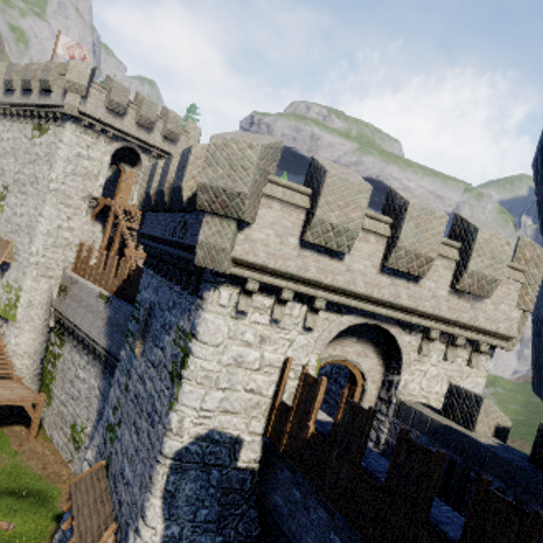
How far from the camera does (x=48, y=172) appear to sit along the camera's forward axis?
34.5 m

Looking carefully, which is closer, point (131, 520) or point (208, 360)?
point (208, 360)

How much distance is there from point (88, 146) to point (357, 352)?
2679cm

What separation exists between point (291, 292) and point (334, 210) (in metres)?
2.36

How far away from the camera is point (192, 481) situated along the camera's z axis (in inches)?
531

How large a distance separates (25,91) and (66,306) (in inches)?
616

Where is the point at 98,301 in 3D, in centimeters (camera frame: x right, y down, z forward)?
(-994, 174, 3002)

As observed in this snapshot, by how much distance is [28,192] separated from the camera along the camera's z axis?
117 ft

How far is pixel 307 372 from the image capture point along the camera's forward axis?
512 inches

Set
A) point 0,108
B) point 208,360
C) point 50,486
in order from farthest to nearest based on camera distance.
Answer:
point 0,108 > point 50,486 > point 208,360

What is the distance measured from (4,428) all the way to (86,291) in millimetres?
9859

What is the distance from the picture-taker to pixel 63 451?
30565 millimetres

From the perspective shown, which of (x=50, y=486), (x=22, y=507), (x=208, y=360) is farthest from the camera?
(x=50, y=486)

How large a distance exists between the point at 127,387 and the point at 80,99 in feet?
72.3

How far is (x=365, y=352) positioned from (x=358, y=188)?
530 cm

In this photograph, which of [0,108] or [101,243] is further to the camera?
[0,108]

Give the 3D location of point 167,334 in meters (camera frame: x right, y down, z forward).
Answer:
(-3.15, 1.91, 15.85)

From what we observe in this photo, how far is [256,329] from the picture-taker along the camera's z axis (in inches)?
543

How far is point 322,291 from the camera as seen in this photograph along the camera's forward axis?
46.0ft

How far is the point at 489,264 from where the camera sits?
1524 cm

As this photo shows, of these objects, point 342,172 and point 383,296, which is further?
point 383,296

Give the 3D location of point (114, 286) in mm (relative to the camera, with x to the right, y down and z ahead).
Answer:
(-9018, 891, 30143)

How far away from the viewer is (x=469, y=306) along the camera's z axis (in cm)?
1582
